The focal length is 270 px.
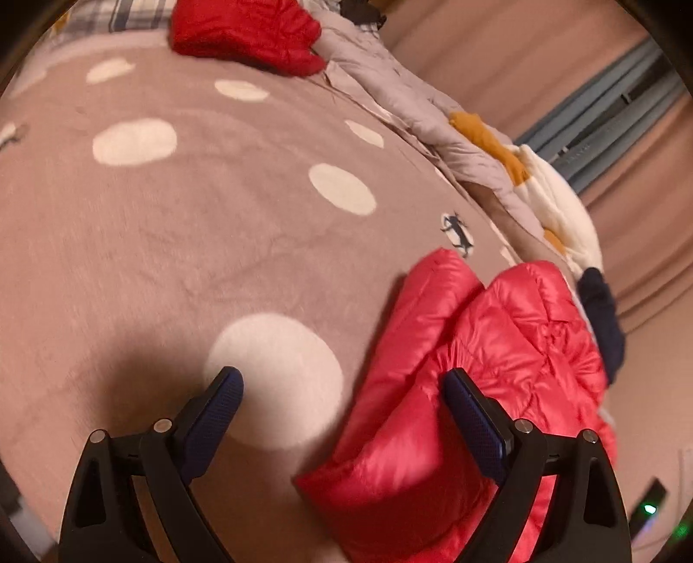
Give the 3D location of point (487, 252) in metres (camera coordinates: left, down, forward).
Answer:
(-0.225, -0.071, 0.382)

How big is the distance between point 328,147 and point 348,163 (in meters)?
0.030

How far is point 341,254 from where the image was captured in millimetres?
188

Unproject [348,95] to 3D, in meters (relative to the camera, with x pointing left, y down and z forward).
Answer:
(-0.006, -0.385, 0.406)

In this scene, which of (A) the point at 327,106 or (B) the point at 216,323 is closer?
(B) the point at 216,323

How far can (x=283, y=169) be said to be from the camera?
201 millimetres

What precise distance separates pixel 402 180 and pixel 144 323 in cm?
32.7

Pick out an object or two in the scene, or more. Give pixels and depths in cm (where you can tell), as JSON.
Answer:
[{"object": "jacket", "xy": [476, 368], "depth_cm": 11.8}, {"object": "brown polka-dot bedspread", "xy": [151, 259], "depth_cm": 11.0}, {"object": "darker red garment", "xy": [246, 34]}]

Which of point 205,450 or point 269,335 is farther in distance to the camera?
point 269,335

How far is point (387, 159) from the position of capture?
0.333 metres

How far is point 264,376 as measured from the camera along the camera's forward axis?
119 mm

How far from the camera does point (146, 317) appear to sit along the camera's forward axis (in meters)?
0.098

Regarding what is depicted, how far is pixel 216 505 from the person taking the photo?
3.08 inches

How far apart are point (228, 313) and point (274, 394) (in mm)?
45

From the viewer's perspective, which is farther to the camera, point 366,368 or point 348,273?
point 348,273

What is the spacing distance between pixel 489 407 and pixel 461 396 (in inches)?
0.51

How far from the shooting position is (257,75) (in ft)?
0.906

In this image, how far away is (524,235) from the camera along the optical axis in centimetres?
45.0
